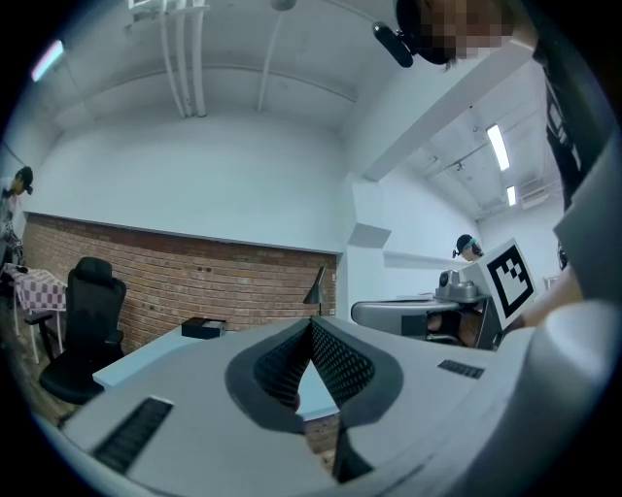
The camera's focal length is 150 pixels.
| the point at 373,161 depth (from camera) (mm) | 1117 |
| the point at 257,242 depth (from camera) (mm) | 986 |
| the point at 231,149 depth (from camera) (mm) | 1076 |
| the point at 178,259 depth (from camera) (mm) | 859 |
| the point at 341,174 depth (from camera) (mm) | 1472 |
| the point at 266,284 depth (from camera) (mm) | 1060 |
